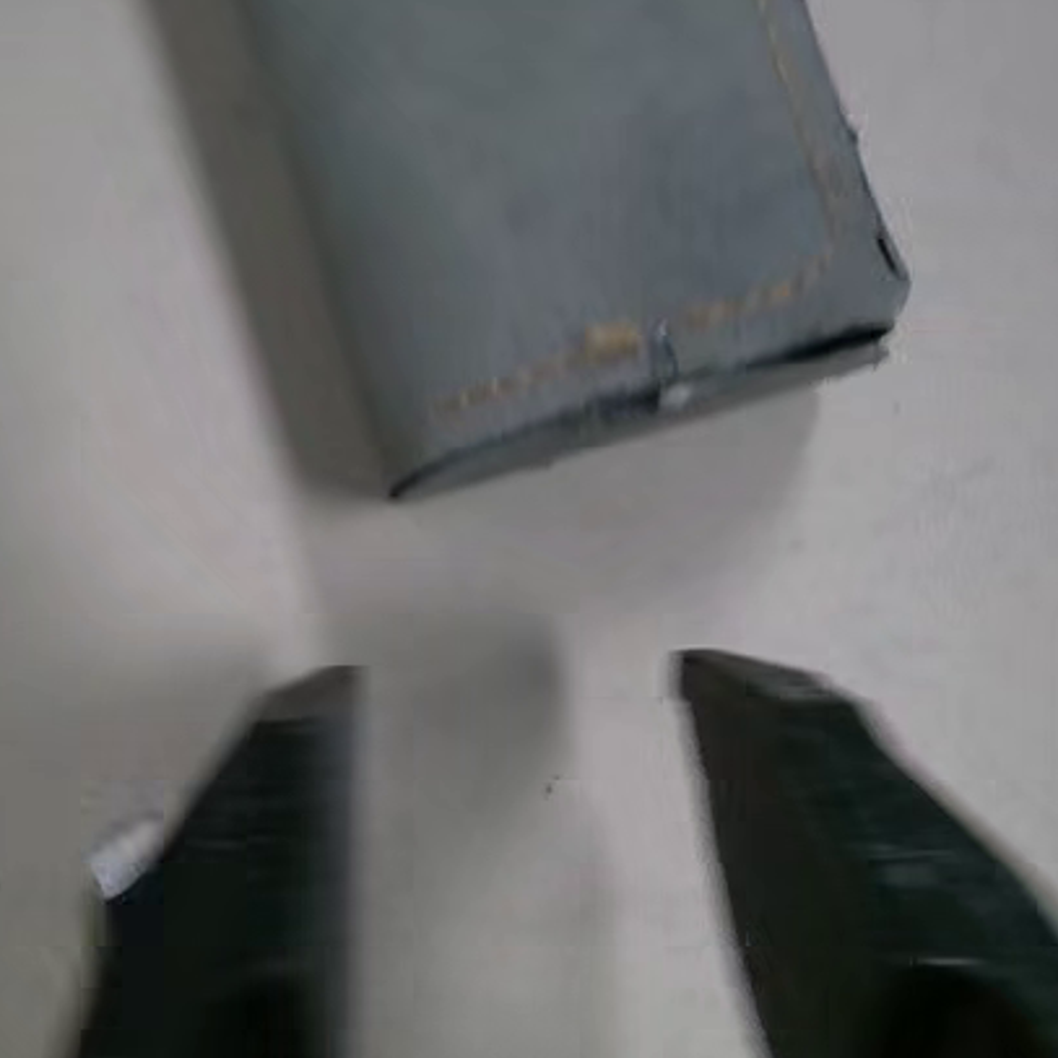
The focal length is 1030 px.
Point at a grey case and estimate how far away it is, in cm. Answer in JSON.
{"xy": [596, 214], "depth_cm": 11.2}
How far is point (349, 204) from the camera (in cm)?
11.5
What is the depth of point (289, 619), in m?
0.139
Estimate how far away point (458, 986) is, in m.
0.137
